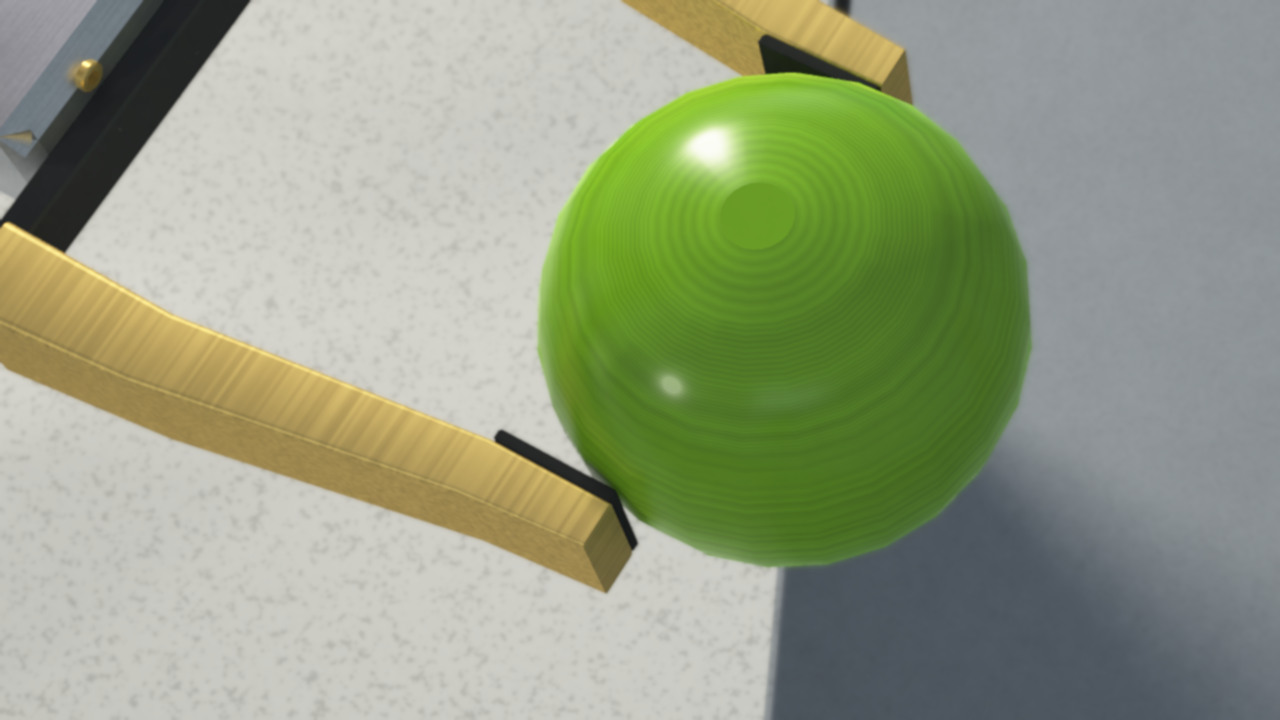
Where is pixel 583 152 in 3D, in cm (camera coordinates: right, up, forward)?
(-1.7, 6.1, 82.8)

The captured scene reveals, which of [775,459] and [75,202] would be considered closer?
[775,459]

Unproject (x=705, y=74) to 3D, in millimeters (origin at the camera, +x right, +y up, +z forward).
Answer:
(20, 86, 844)

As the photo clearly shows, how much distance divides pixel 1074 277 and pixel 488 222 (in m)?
0.827

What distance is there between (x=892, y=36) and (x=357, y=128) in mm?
893

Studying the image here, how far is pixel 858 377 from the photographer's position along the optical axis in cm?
37.0

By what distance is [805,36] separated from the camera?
0.416 m

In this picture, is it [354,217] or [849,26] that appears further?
[354,217]

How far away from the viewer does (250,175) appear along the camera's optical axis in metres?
0.822

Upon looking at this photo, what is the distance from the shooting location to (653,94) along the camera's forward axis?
0.840m

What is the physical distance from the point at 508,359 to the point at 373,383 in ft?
0.125

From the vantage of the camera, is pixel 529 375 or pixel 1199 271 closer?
pixel 529 375

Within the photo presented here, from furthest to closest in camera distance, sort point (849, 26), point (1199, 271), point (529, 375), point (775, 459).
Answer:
point (1199, 271)
point (529, 375)
point (849, 26)
point (775, 459)

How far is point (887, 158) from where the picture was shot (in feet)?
1.244

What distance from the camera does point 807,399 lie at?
0.370 meters

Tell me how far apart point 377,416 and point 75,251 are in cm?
42.7

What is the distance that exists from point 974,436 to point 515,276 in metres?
0.428

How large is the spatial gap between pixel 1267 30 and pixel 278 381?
1.369 m

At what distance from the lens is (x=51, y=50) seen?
0.430 meters

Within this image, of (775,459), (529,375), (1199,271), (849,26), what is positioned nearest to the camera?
(775,459)

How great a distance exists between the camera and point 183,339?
1.342 ft

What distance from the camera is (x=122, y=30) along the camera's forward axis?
17.13 inches

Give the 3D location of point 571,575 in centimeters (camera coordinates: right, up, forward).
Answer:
(-1.0, -3.1, 40.5)
